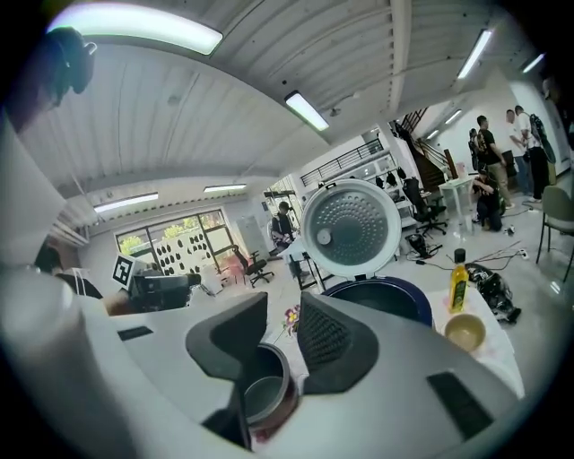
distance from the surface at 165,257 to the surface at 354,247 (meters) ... 4.82
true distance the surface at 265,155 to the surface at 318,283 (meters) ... 3.08
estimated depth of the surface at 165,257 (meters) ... 3.19
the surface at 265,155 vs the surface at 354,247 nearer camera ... surface at 354,247
